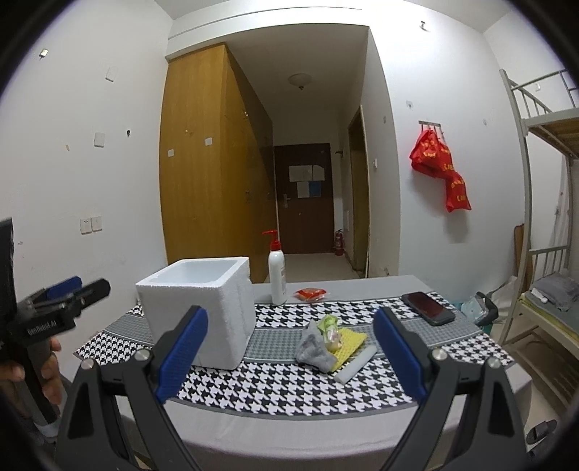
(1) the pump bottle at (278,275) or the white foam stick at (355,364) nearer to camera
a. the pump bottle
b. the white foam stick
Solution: b
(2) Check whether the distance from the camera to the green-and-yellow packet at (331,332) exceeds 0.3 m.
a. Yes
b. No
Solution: a
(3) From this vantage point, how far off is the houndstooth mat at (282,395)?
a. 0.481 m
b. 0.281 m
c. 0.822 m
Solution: b
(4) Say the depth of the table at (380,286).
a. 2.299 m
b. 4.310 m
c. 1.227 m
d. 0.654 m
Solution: d
